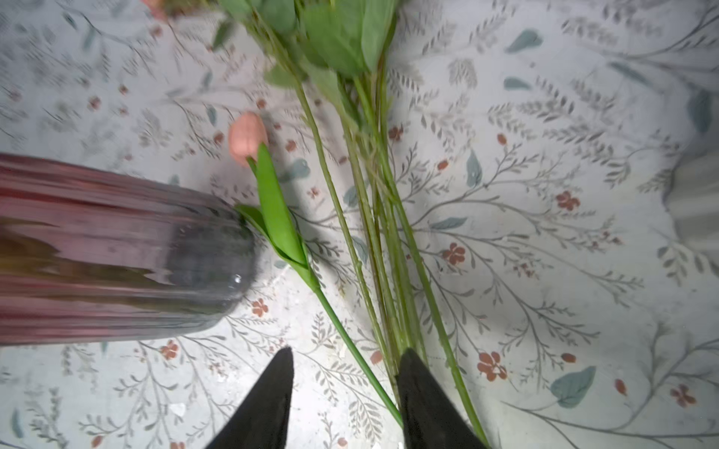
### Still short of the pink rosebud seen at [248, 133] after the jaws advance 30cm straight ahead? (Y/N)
N

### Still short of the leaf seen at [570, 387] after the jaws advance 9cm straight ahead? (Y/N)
N

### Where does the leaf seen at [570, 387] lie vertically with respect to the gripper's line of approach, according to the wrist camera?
down 8.1cm

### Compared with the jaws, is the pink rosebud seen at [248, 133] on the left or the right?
left

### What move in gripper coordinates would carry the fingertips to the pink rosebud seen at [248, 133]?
left 7.9cm; up 5.3cm; forward 15.7cm

